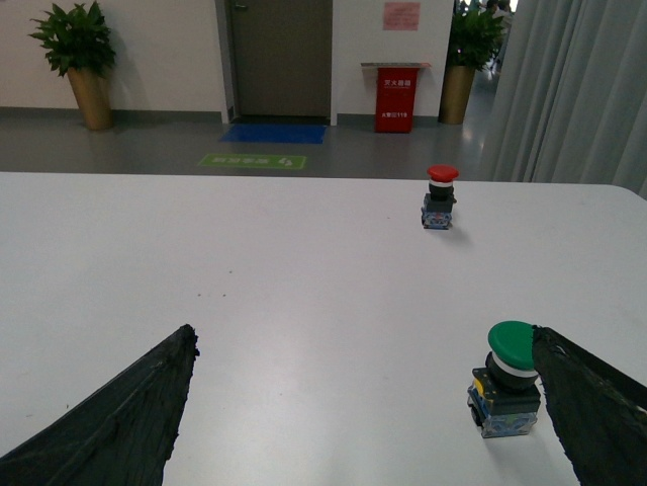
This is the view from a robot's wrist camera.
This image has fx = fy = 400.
Suppose the green button at (510, 380) were placed in the red button at (439, 196)'s spot. Would it appear larger in the camera image than it does now?
no

Starting at the camera, which would the arm touch after the longer straight move, the green button at (510, 380) or the red button at (439, 196)?
the red button

Is there more horizontal room between the red button at (439, 196) and the right edge of the photo than between it and the left edge?
no

To get the green button at (510, 380) more centred, should the arm rotate the camera a bit right?
yes

